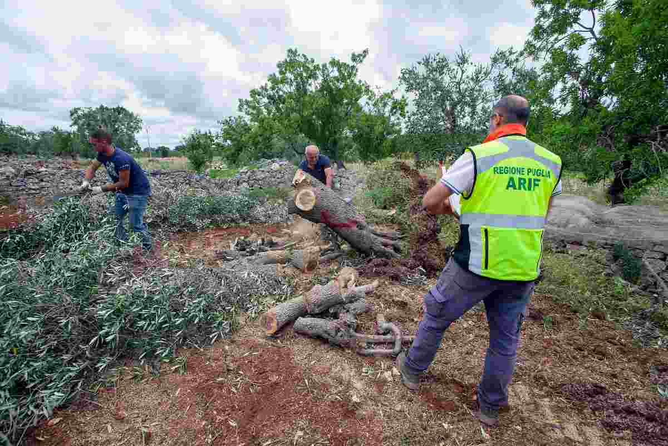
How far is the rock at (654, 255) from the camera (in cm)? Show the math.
Edges: (643, 254), (667, 257)
True size: about 34.0 cm
Size in the image = sqrt((667 - 643)^2 + (257 - 254)^2) = 24 px
Focal length: about 290 px
Distance from the camera = focal length * true size / size in the image = 290 * 34.0 / 24 = 410.8 cm
